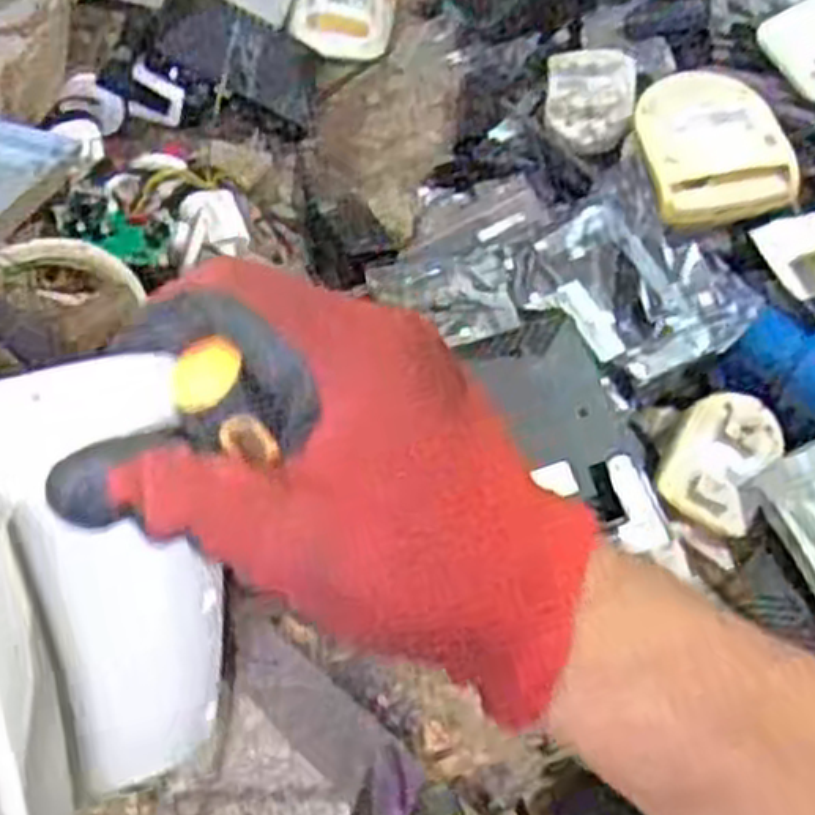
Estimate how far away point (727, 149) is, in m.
1.031
